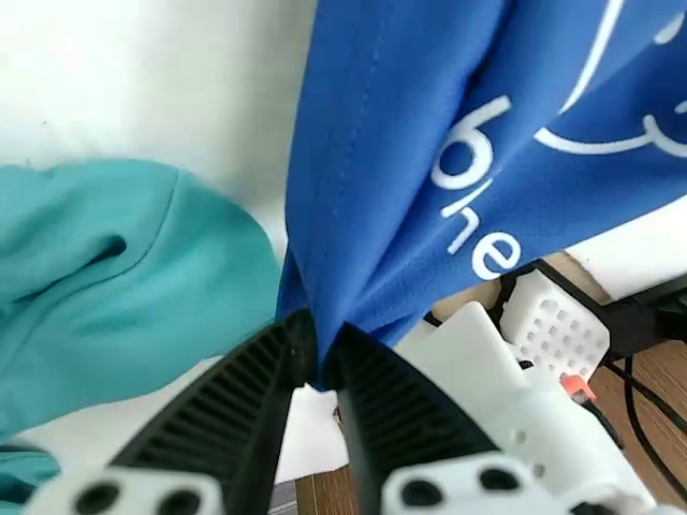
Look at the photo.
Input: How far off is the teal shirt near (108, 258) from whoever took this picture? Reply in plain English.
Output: 5.9 inches or so.
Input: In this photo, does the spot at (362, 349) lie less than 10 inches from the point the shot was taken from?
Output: Yes.
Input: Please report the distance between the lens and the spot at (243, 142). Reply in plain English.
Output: Maybe 6.3 inches.
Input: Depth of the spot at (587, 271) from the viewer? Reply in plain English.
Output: 8.8 inches from the camera.
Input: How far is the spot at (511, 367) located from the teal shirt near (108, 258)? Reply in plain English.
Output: The distance is about 5.2 inches.
